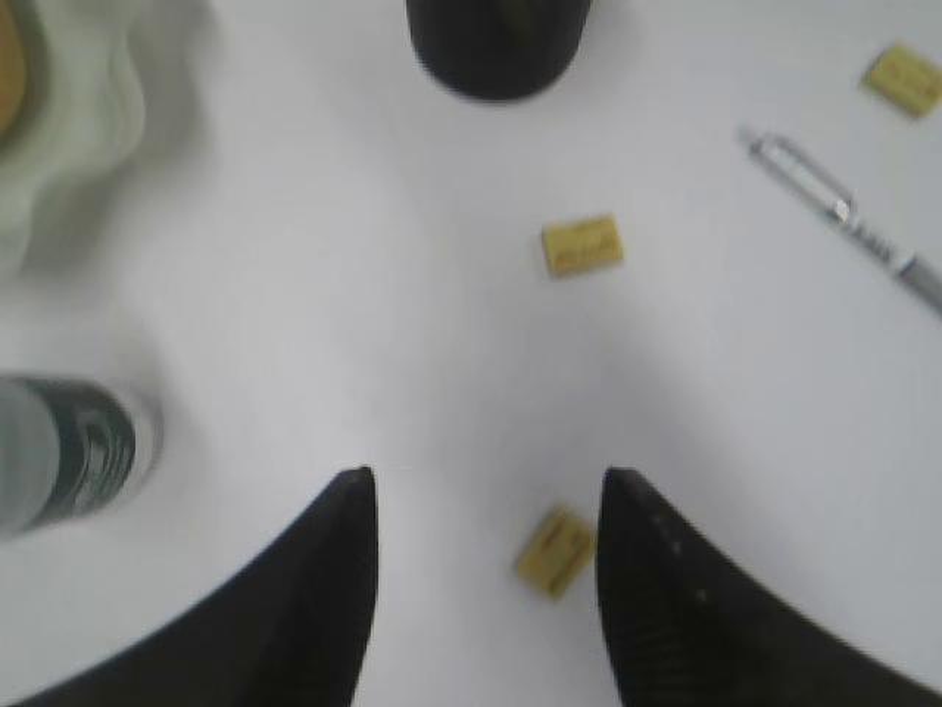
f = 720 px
For my lab report, what is the width of the yellow eraser at (554, 551)?
(A) 23 mm
(B) 12 mm
(C) 46 mm
(D) 6 mm
(A) 23 mm
Can you estimate how far the yellow eraser at (554, 551) is from the plate at (75, 134)?
(A) 1096 mm
(B) 536 mm
(C) 2239 mm
(D) 262 mm
(D) 262 mm
What's the end-to-end length of the yellow eraser at (554, 551)?
(A) 8 mm
(B) 17 mm
(C) 34 mm
(C) 34 mm
